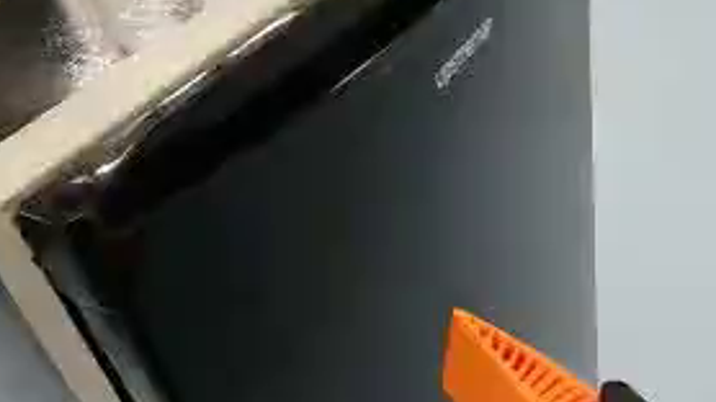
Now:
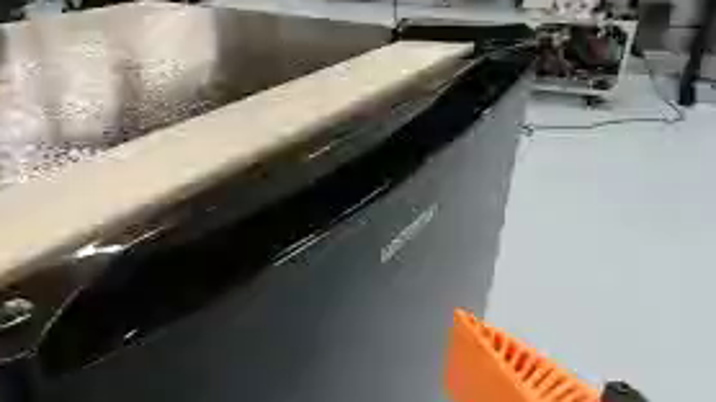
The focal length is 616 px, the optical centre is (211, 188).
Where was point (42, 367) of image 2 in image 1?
[105, 218]
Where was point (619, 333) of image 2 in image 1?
out of view
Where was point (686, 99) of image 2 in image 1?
out of view
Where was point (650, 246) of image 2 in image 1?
out of view
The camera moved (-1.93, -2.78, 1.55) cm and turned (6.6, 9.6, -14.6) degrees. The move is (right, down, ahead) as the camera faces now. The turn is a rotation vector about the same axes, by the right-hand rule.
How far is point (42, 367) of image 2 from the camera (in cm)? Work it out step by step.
Match in image 1: (105, 218)
Lens distortion: small
With the camera's turn undone = (105, 218) rotated by (-6.6, -9.6, 14.6) degrees = (-20, 249)
Parallax in y = 249 - 367 = -118 px
Pixels from centre = 249 - 188 = 61 px
Depth = (focal length × move down - pixels from centre × move ahead) / parallax = (616 × (-2.78) - 61 × 1.55) / (-118) = (-1712.48 - 94.55) / (-118) = -1807.03 / (-118) = 15.3 cm
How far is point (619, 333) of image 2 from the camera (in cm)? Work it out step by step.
Match in image 1: out of view, so can't triangulate
Estimated depth ≈ 143.7 cm
